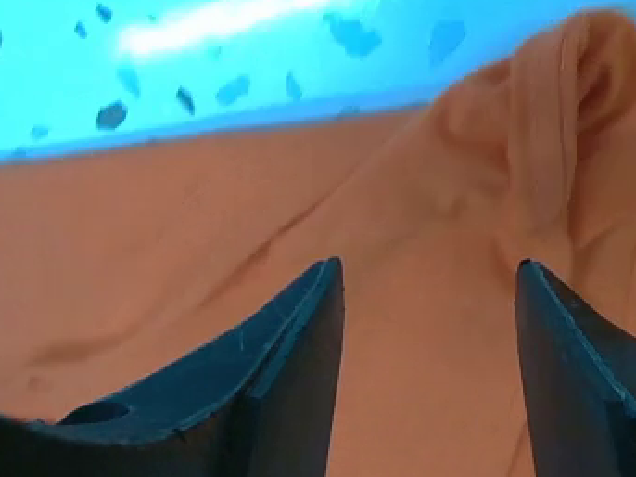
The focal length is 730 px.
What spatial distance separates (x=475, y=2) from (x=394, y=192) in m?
0.06

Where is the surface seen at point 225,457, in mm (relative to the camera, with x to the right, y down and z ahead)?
(-8, 20, 70)

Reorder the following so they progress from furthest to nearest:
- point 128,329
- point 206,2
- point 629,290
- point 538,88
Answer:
1. point 128,329
2. point 206,2
3. point 629,290
4. point 538,88

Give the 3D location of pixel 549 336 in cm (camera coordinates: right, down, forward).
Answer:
(3.3, 1.4, 10.3)

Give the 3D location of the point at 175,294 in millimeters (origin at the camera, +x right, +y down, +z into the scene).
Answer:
(-49, 19, 266)

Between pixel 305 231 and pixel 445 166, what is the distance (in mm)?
52

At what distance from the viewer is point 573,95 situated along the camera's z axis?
171mm

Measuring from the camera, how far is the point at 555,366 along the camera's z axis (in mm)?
97

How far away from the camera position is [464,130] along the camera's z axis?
7.43 inches

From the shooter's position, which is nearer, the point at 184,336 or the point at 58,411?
the point at 184,336

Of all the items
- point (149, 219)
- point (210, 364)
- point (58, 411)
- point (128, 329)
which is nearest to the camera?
point (210, 364)

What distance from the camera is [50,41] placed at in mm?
262

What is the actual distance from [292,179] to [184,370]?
0.14 metres

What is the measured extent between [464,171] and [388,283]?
0.05 meters

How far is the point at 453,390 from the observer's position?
24.4 cm

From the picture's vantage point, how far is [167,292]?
269mm

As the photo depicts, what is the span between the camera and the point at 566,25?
171mm

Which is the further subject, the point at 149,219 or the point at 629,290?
the point at 149,219

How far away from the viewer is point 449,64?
0.21m

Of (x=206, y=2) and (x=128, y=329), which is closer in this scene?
(x=206, y=2)

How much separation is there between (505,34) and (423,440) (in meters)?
0.14

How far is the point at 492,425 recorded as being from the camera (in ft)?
0.81

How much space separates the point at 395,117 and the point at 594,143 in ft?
0.20
